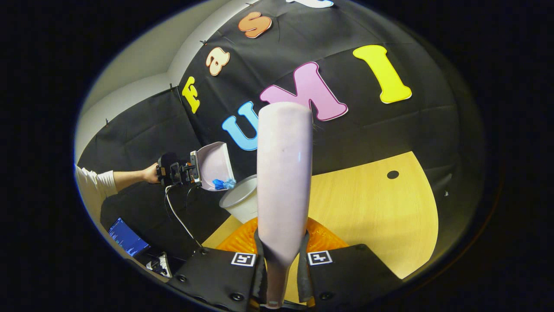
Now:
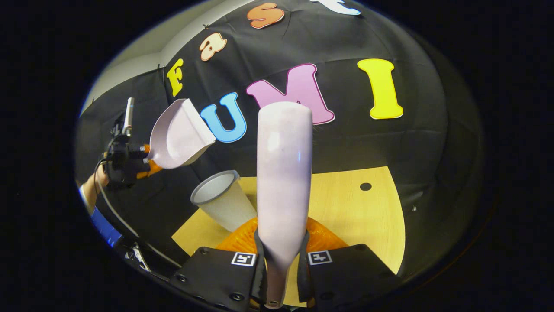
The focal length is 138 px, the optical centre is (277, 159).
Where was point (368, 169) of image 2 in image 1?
[394, 157]
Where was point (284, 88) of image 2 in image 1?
[293, 89]
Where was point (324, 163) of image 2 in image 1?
[349, 156]
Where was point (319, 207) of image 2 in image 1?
[347, 202]
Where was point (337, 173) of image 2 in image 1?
[363, 166]
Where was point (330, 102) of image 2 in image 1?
[339, 94]
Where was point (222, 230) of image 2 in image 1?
hidden
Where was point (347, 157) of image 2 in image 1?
[369, 148]
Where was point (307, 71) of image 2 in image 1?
[310, 69]
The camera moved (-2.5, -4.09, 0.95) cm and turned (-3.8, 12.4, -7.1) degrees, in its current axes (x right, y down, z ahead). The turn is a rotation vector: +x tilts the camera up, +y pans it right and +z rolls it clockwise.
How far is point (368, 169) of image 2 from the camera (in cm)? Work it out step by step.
Same point in image 1: (394, 157)
Lens distortion: too large to triangulate
Depth by eye ≈ 58.3 cm
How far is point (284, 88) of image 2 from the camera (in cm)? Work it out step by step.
Same point in image 1: (293, 89)
Lens distortion: too large to triangulate
Depth by eye ≈ 49.2 cm
